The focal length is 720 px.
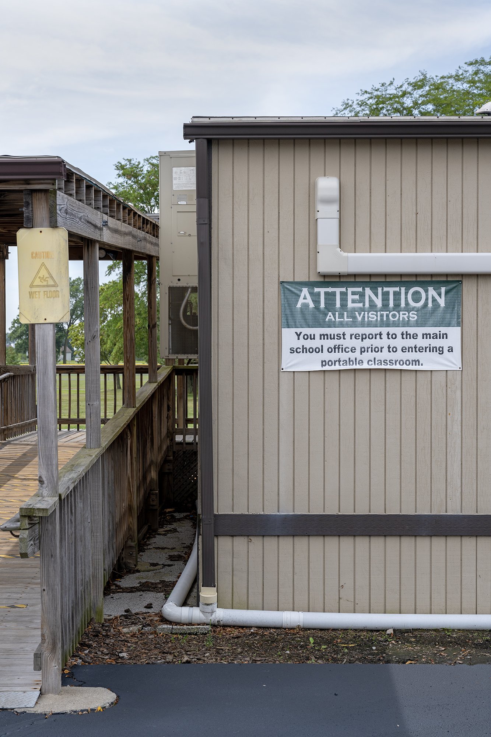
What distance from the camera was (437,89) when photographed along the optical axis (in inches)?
776

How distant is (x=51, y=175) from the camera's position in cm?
377

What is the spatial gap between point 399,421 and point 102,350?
88.5 feet

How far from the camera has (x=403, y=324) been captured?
4781mm

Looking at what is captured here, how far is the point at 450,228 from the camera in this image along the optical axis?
187 inches

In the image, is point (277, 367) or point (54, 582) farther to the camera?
point (277, 367)

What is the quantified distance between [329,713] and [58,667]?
1450 millimetres

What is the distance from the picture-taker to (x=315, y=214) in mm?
4707

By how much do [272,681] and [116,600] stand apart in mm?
1877

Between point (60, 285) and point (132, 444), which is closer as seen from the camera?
point (60, 285)

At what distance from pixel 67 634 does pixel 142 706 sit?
0.71 metres

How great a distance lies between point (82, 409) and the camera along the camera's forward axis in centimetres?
2264

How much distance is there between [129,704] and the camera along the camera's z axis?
374 centimetres

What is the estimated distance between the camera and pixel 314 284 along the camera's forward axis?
4.75m

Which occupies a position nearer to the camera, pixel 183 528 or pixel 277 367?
pixel 277 367

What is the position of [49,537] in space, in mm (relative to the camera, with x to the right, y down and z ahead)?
(-1047, 902, 3836)

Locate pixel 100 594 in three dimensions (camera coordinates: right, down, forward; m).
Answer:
(-1.01, 1.56, 4.96)

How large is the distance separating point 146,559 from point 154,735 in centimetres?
335

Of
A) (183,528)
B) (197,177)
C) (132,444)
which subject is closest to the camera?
(197,177)

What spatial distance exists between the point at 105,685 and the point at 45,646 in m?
0.42

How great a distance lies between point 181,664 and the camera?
4.21m

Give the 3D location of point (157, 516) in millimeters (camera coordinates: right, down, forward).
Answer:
(-970, 1622, 7863)

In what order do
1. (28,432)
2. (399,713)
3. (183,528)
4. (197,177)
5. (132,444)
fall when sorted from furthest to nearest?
1. (28,432)
2. (183,528)
3. (132,444)
4. (197,177)
5. (399,713)
